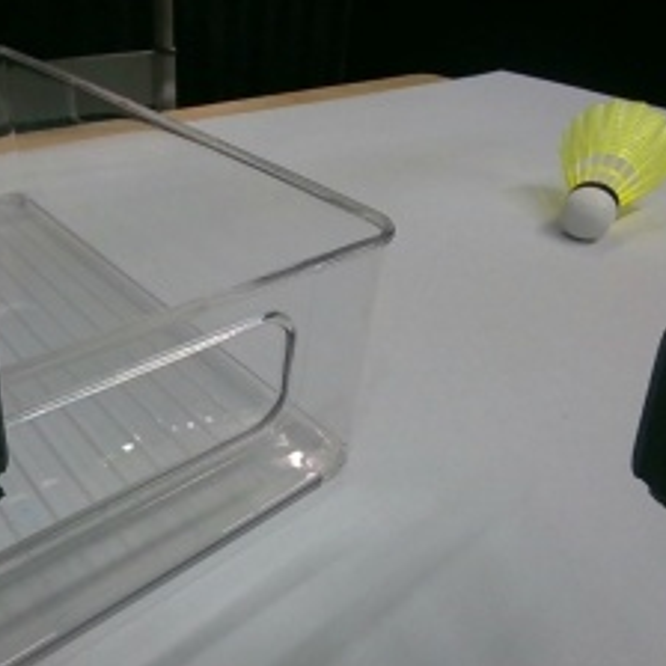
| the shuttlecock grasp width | 2.2 inches |
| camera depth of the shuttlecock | 13.6 inches |
